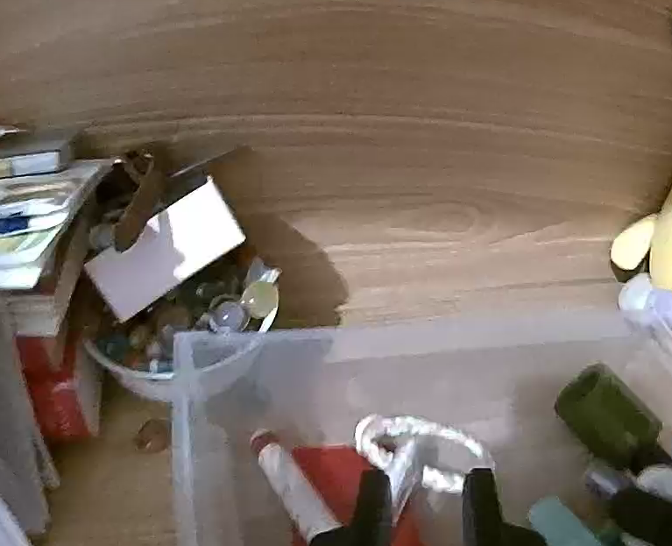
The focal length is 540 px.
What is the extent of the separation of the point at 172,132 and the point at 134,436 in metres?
0.165

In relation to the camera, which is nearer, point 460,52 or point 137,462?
point 137,462

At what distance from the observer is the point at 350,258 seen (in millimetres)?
362

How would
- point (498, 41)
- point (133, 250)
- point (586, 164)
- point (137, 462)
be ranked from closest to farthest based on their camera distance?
point (133, 250)
point (137, 462)
point (498, 41)
point (586, 164)

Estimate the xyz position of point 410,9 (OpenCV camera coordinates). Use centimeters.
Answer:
(3.5, -14.9, 27.6)

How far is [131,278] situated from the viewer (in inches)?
9.49

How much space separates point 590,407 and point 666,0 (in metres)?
0.283

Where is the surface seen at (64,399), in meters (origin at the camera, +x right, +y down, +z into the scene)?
(-0.133, 0.054, 0.231)

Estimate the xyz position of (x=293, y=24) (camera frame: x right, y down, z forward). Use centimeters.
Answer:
(-2.7, -13.3, 26.9)

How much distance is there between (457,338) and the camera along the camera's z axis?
25.1 cm

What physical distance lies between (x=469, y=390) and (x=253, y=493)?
125mm

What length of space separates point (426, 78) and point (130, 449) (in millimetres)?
265

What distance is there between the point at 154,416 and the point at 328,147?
0.182 m

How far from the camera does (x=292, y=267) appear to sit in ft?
1.163

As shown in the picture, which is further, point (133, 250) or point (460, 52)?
point (460, 52)

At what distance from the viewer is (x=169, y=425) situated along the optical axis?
275 mm

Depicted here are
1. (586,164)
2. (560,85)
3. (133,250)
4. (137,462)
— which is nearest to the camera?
(133,250)

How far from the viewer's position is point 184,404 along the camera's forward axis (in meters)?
0.194

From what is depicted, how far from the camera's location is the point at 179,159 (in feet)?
0.971

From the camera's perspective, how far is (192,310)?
26.1 centimetres

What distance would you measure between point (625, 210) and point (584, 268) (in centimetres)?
6.1

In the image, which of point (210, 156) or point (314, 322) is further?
point (314, 322)

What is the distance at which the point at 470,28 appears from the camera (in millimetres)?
288
